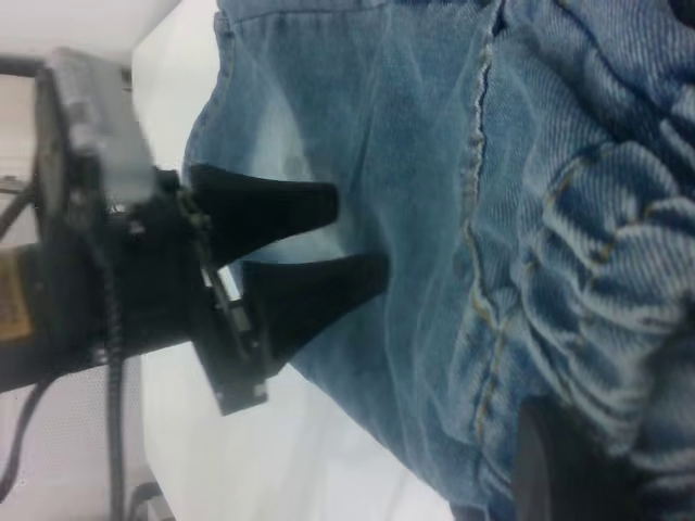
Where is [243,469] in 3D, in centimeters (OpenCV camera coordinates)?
(-8.3, 17.3, 56.4)

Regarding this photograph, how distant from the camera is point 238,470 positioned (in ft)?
1.905

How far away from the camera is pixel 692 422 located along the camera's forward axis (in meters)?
0.098

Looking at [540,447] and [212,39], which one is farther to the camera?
[212,39]

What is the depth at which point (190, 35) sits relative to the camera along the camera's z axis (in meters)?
0.644

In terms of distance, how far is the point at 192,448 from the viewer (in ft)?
2.407

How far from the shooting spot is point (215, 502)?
25.79 inches

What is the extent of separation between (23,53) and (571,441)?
0.967m

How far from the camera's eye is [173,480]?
839 millimetres

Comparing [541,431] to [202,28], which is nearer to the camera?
[541,431]

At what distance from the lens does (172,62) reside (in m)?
0.725

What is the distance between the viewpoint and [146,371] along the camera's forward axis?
99.0cm

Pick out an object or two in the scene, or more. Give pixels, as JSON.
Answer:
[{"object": "puckered band", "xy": [608, 282]}]

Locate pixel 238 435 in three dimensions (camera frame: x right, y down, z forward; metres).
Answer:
(-0.089, 0.148, 0.576)

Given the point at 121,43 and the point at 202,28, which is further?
the point at 121,43

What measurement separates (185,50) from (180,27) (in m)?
0.029

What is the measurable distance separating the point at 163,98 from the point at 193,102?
144mm

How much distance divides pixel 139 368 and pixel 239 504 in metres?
0.489
